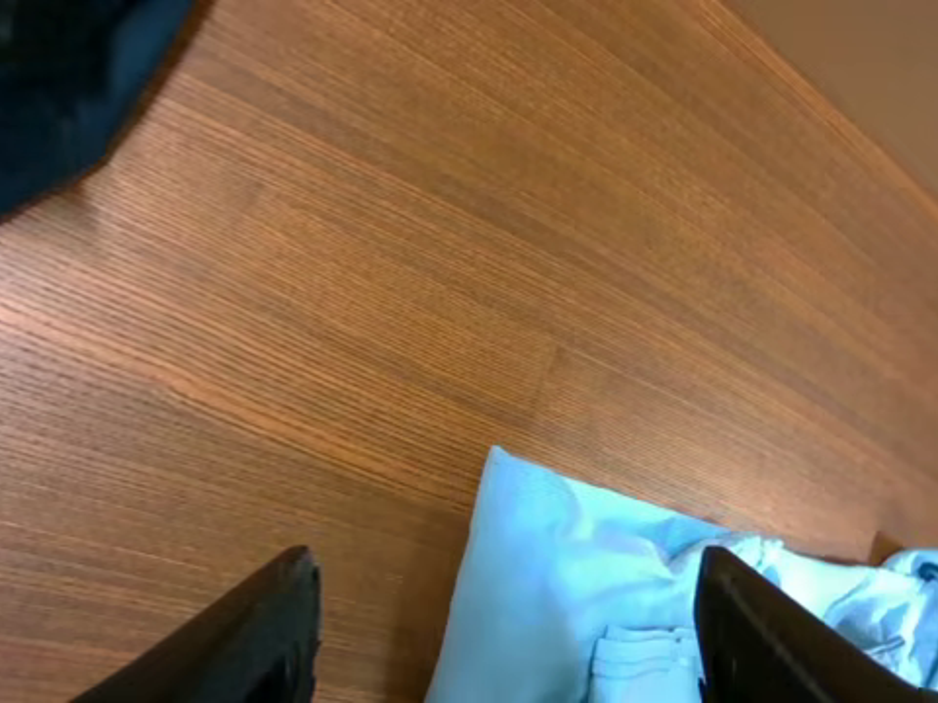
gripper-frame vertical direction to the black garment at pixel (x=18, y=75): Up.
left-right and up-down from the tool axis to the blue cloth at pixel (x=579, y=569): Right by 0.031 m, down by 0.146 m.
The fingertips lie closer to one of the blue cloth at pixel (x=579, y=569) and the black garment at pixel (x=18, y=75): the blue cloth.
